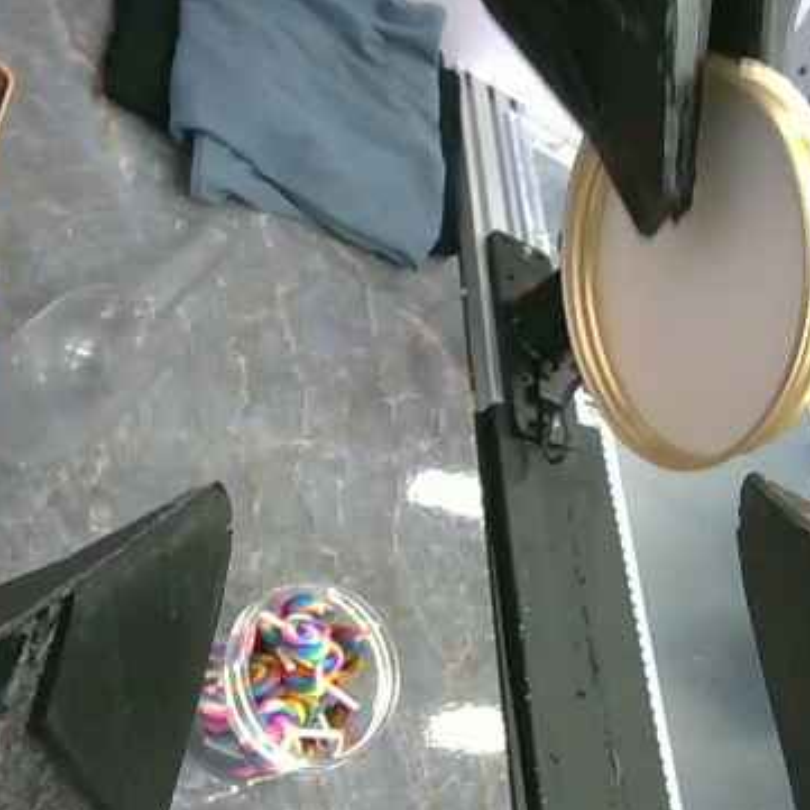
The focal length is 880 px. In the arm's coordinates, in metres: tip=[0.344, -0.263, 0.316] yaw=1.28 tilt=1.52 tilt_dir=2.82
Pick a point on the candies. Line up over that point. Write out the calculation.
Candies: at (295, 665)
Going straight down, the gripper lands at: (25, 803)
Error right in the picture ≈ 0.092 m
Error up in the picture ≈ 0.066 m
Picture right, in the arm's axes = (cos(yaw), sin(yaw)) = (cos(1.28), sin(1.28)) = (0.287, 0.958)
Picture up, in the arm's axes = (-sin(yaw), cos(yaw)) = (-0.958, 0.287)
Move = error right × picture right + error up × picture up = 0.092 × (0.287, 0.958) + 0.066 × (-0.958, 0.287) = (-0.037, 0.107) m
Goal = tip + move = (0.344, -0.263) + (-0.037, 0.107) = (0.307, -0.156) m
Distance to move = √((-0.037)² + 0.107²) = 0.113 m
Already lined up (within 0.02 m)? 0.113 ≥ 0.02, so no
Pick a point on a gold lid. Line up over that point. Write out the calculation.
Gold lid: at (714, 268)
Going straight down, the gripper lands at: (25, 803)
Error right in the picture ≈ 0.029 m
Error up in the picture ≈ 0.043 m
Picture right, in the arm's axes = (cos(yaw), sin(yaw)) = (cos(1.28), sin(1.28)) = (0.287, 0.958)
Picture up, in the arm's axes = (-sin(yaw), cos(yaw)) = (-0.958, 0.287)
Move = error right × picture right + error up × picture up = 0.029 × (0.287, 0.958) + 0.043 × (-0.958, 0.287) = (-0.033, 0.040) m
Goal = tip + move = (0.344, -0.263) + (-0.033, 0.040) = (0.311, -0.223) m
Distance to move = √((-0.033)² + 0.040²) = 0.052 m
Already lined up (within 0.02 m)? 0.052 ≥ 0.02, so no
